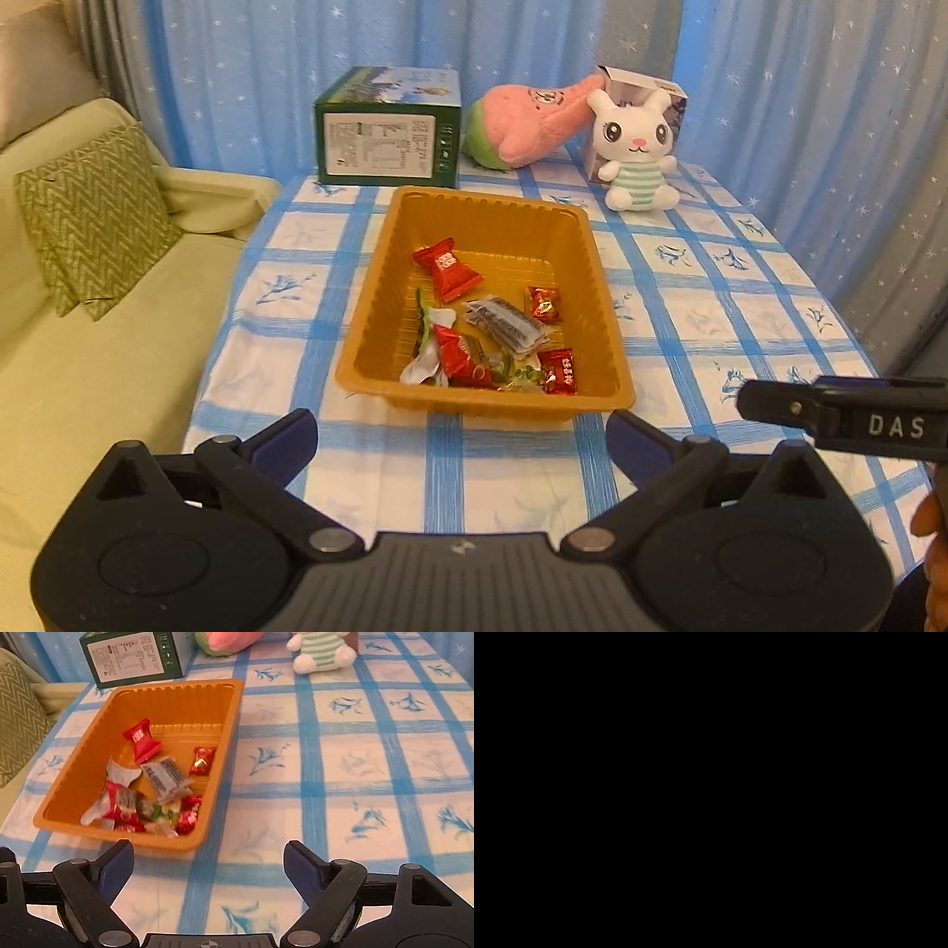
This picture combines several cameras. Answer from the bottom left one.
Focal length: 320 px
**Question:** Tell me the distance from the camera to the orange plastic tray at (67,772). I need it in cm. A rough figure will do.
**Answer:** approximately 39 cm

**Question:** How wide do my fingers need to spread to hold the silver-grey packet at (164,778) (cm)? A rough figure will do.
**Answer:** approximately 4 cm

**Question:** need distance the green carton at (140,650) to the orange plastic tray at (67,772)
I need it in cm. A rough figure will do.
**Answer:** approximately 32 cm

**Question:** The green carton at (140,650) and the silver-grey packet at (164,778): which is further from the camera?
**Answer:** the green carton

